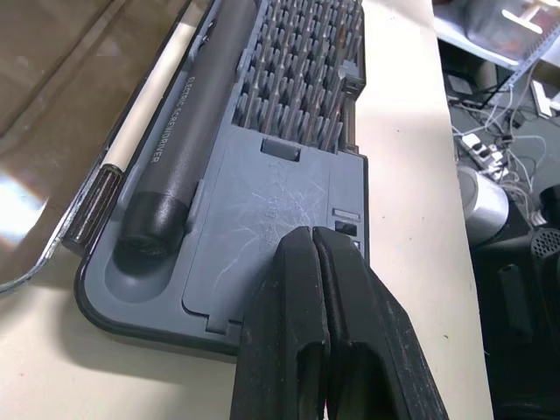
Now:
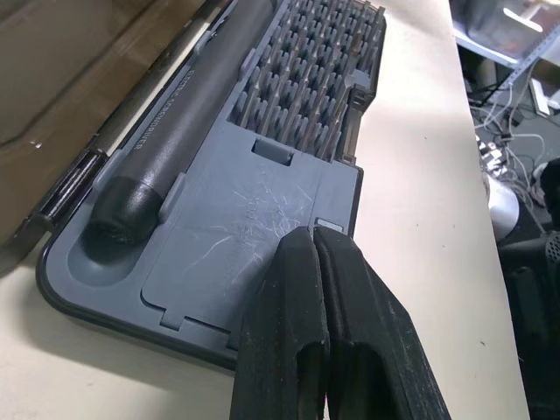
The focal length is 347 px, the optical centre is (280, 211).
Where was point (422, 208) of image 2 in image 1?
[390, 201]
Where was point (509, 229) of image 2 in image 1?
[498, 228]
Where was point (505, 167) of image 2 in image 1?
[506, 169]
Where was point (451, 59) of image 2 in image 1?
[432, 54]
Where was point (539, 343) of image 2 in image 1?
[523, 342]
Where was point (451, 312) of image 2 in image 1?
[416, 306]
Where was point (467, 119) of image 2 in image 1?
[445, 113]
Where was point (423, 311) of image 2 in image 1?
hidden
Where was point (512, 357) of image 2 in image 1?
[478, 352]
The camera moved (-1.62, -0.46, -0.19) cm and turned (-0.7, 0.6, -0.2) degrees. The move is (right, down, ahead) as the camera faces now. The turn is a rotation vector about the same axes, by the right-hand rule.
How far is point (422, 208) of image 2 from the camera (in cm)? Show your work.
Same point in image 1: (390, 201)
Lens distortion: small
Corrected for the turn = (390, 201) rotated by (0.7, -0.6, 0.2) degrees = (386, 197)
Shift in x = 386 − 422 = -36 px
Pixels from centre = 386 − 280 = 106 px
Depth = (focal length × move right − pixels from centre × move ahead) / shift = (347 × (-1.62) − 106 × (-0.19)) / (-36) = (-562.14 − (-20.14)) / (-36) = -542 / (-36) = 15.1 cm
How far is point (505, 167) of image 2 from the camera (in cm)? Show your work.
Same point in image 1: (506, 169)
Lens distortion: small
Corrected for the turn = (506, 169) rotated by (0.7, -0.6, 0.2) degrees = (501, 166)
Shift in x = 501 − 505 = -4 px, too small to triangulate
Depth by eye ≈ 137.4 cm
